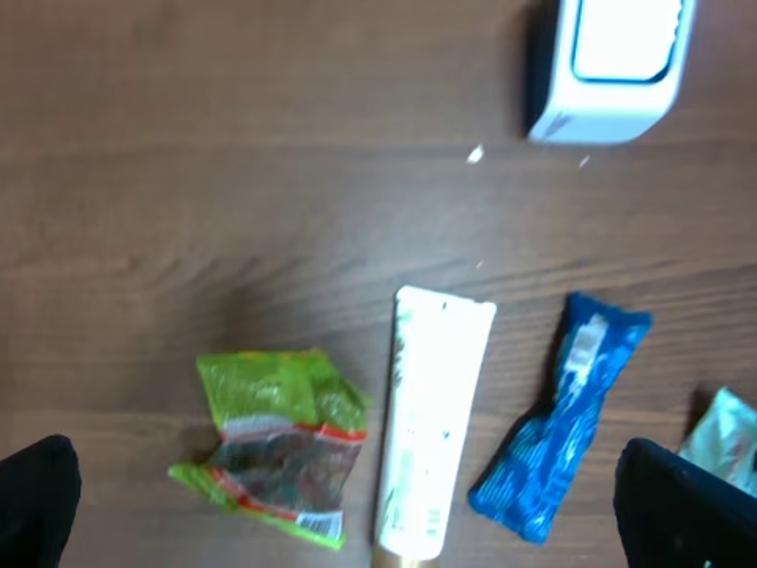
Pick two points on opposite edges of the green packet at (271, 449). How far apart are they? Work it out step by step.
Physical span ≈ 12.1 cm
Opposite edges: (254, 516), (296, 353)
Span in pixels = √((296 - 254)² + (516 - 353)²) = 168 px
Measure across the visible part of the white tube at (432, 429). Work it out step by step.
Physical span ≈ 5.9 cm
Opposite edges: (386, 420), (464, 436)
Span in pixels = √((464 - 386)² + (436 - 420)²) = 80 px
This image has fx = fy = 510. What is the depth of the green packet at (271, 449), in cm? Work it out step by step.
Distance = focal length × physical span / span in pixels = 510 × 12.1 / 168 = 36.7 cm
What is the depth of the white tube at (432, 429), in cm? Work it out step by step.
Distance = focal length × physical span / span in pixels = 510 × 5.9 / 80 = 37.6 cm
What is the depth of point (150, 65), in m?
0.411
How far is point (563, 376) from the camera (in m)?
0.377
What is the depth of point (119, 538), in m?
0.398
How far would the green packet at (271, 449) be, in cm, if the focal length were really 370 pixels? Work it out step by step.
Distance = focal length × physical span / span in pixels = 370 × 12.1 / 168 = 26.6 cm
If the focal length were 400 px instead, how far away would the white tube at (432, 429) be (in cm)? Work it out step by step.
Distance = focal length × physical span / span in pixels = 400 × 5.9 / 80 = 29.5 cm
